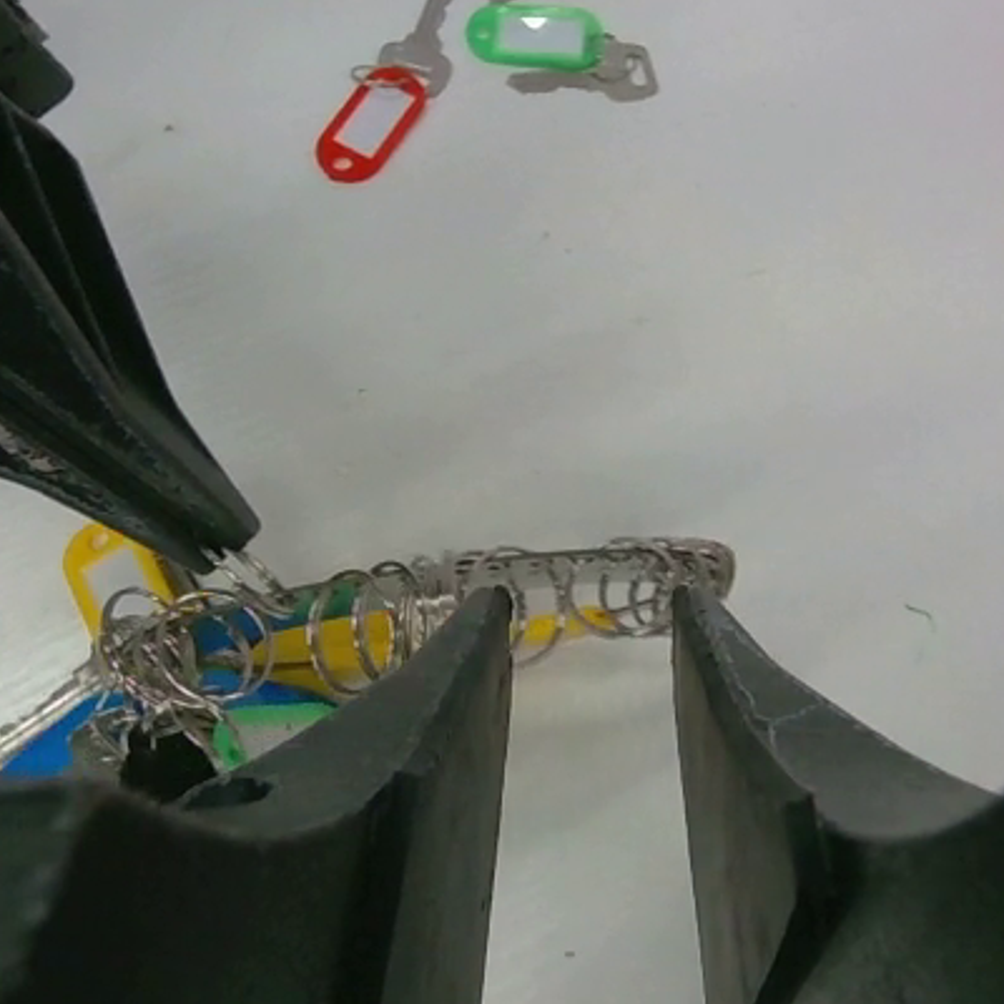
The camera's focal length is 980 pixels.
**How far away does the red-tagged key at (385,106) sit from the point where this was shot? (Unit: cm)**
33 centimetres

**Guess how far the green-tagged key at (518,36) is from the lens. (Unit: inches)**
14 inches

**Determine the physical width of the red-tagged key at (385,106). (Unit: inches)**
1 inch

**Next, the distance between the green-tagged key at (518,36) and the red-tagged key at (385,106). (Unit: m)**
0.06 metres

